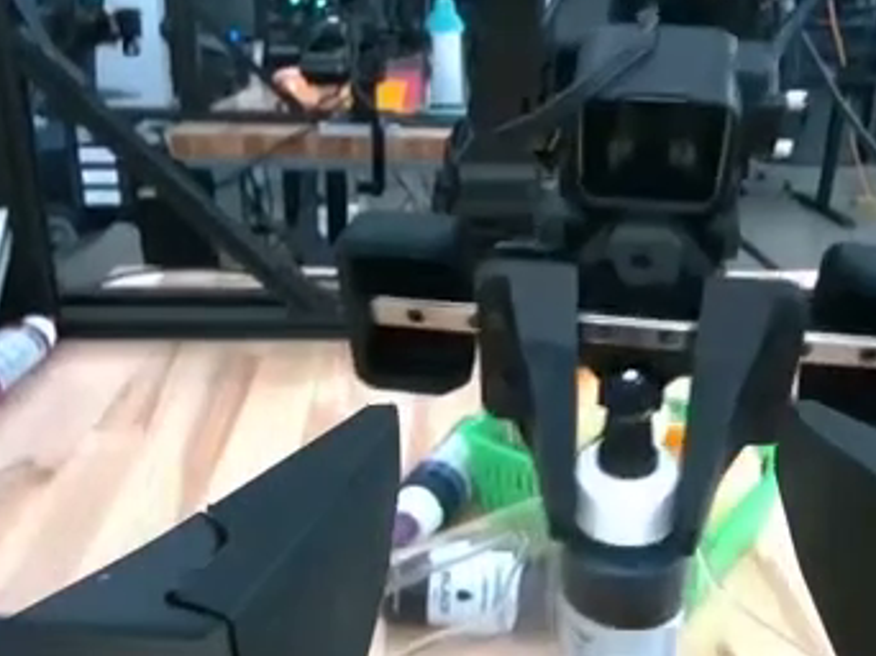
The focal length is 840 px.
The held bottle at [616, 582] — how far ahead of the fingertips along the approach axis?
For the fingertips to be even with the held bottle at [616, 582], the arm must advance 6.9 cm.
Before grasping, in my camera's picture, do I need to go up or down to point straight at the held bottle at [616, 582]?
To aim directly at the held bottle at [616, 582], the end effector must shift, in its own camera frame, down.
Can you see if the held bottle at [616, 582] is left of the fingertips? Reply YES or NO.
NO
